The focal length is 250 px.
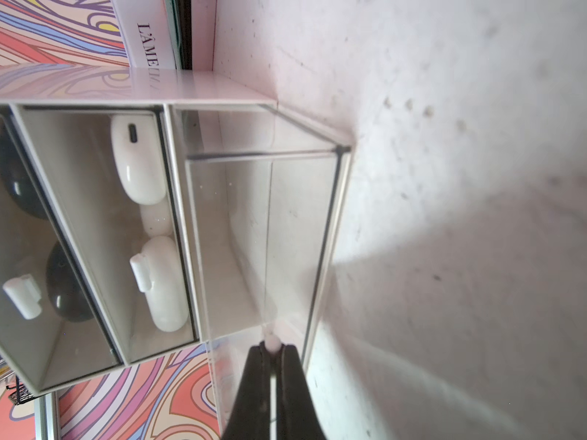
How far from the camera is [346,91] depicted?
72 mm

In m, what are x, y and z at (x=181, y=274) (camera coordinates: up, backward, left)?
(-0.032, -0.149, 0.070)

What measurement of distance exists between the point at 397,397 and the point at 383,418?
1.3cm

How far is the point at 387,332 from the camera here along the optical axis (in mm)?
73

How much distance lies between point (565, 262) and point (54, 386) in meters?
0.228

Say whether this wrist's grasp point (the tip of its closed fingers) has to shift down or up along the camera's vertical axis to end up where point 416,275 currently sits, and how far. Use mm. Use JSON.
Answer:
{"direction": "up", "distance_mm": 38}

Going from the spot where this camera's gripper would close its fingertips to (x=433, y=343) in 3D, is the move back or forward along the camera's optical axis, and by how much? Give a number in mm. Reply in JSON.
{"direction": "back", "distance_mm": 36}

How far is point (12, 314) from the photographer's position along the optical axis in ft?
0.389

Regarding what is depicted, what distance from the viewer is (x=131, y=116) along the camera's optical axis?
100 millimetres

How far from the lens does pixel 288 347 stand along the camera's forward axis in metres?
0.089

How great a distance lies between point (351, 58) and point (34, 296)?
176 mm

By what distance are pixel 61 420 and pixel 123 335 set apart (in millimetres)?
622

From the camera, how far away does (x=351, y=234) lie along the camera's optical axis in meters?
0.082

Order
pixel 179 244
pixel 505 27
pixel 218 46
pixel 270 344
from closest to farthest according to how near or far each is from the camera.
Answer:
pixel 505 27
pixel 270 344
pixel 179 244
pixel 218 46

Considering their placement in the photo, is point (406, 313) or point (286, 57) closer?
point (406, 313)

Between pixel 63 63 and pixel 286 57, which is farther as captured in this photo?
pixel 63 63

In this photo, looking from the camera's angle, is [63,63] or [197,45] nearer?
[197,45]

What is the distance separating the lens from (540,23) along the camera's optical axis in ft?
0.119

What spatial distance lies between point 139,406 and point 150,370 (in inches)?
2.84

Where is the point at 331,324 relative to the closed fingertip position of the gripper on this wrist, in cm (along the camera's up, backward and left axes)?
(1.1, -0.7, -2.1)

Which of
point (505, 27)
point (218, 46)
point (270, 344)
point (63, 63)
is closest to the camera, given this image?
point (505, 27)

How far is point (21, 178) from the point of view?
0.340 ft

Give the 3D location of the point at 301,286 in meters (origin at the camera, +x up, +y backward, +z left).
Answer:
(-0.031, -0.123, -0.003)

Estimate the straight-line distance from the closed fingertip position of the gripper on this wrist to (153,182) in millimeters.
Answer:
94

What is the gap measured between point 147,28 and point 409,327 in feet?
0.999

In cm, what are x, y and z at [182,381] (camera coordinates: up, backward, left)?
(-37.4, -59.3, 27.7)

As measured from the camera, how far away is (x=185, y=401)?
1.928 feet
